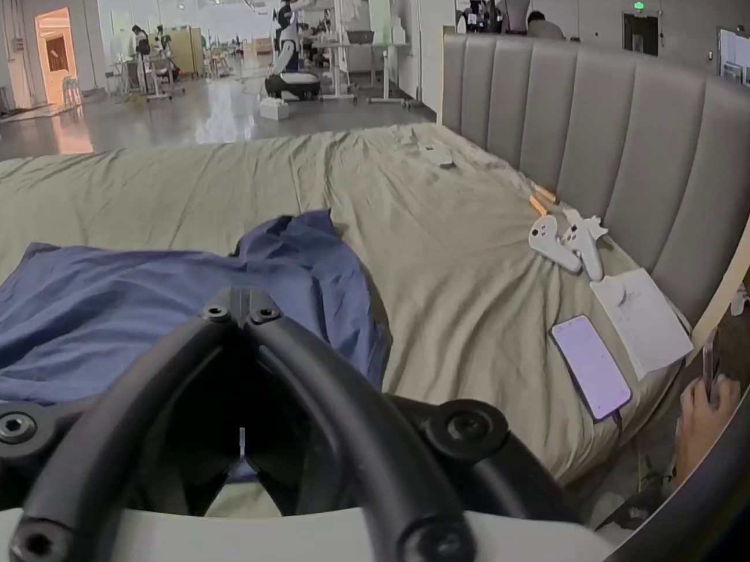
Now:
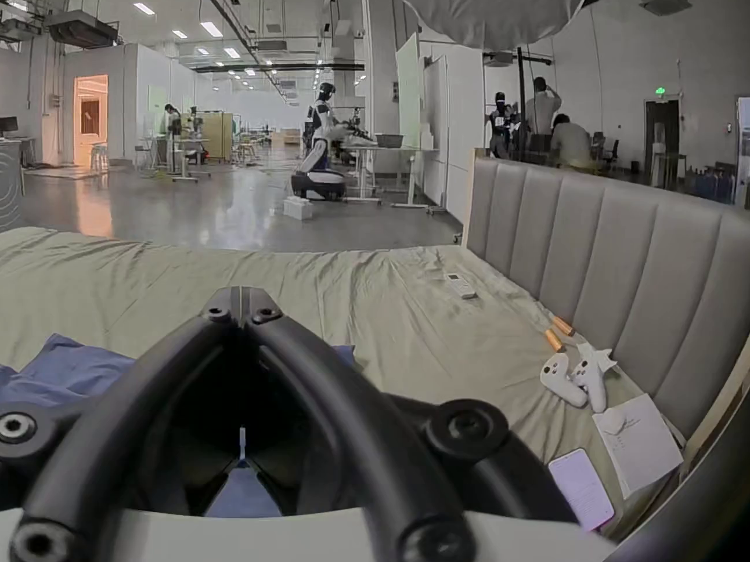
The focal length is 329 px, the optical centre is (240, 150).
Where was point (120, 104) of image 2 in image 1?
[84, 34]
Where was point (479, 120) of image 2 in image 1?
[451, 15]
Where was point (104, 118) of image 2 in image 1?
[71, 51]
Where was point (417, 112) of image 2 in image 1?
[386, 8]
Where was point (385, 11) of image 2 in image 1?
out of view
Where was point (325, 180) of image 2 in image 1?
[299, 80]
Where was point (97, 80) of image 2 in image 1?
[57, 16]
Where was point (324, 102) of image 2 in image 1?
[288, 3]
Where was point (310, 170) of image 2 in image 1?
[283, 71]
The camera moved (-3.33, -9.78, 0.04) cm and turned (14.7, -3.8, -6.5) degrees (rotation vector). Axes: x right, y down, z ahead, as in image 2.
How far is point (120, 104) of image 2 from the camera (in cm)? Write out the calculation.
Same point in image 1: (84, 34)
Lens distortion: too large to triangulate
Estimated depth ≈ 733.6 cm
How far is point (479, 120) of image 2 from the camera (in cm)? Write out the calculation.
Same point in image 1: (451, 15)
Lens distortion: too large to triangulate
Estimated depth ≈ 229.5 cm
